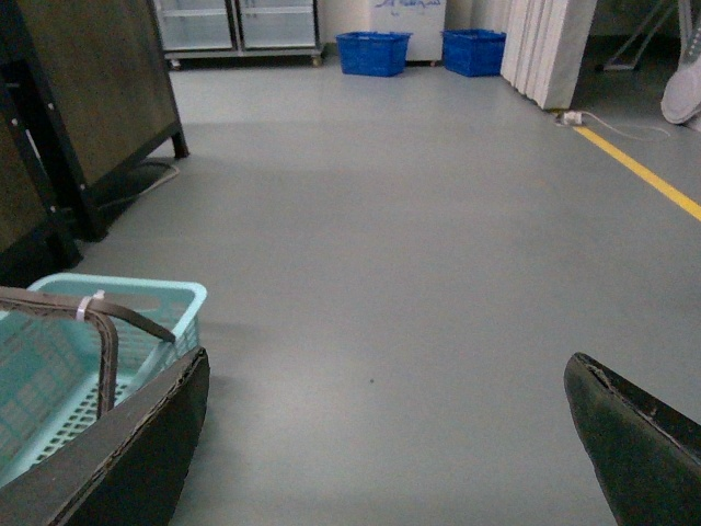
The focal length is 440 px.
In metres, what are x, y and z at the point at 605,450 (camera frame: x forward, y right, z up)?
(0.085, 0.050, -0.036)

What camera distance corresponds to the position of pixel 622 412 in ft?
0.262

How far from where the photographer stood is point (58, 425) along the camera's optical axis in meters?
0.699

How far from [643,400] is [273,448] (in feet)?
2.178

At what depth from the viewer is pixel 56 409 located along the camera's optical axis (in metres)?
0.724

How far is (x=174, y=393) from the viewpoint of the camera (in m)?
0.082

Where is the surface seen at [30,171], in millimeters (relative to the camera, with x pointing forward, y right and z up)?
(991, -737, 222)

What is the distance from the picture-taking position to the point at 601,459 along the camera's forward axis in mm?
86

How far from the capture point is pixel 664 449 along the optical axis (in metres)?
0.071

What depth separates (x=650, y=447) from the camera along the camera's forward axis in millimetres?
74

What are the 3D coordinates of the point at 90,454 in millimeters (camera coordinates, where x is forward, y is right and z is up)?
(67, -40, -29)

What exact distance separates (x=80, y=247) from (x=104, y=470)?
1.325 m

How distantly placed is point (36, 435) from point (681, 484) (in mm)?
853

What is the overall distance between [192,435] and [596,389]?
0.272 feet

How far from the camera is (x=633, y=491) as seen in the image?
0.079m

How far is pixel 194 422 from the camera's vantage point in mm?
90
